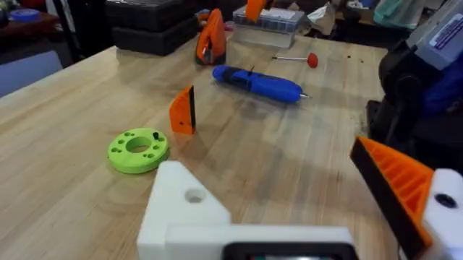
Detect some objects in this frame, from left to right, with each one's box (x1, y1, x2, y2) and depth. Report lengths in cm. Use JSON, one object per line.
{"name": "blue tape roll", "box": [10, 9, 40, 22], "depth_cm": 131.1}
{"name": "black plastic case", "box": [106, 0, 198, 32], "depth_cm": 67.0}
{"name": "green plastic ring", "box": [108, 128, 169, 174], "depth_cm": 41.5}
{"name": "black plastic case", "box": [112, 16, 198, 56], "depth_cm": 70.6}
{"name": "orange black tool", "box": [169, 86, 195, 134], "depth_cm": 43.4}
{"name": "orange black tool", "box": [195, 9, 226, 65], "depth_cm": 64.9}
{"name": "blue electric screwdriver", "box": [213, 66, 310, 103], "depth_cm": 52.7}

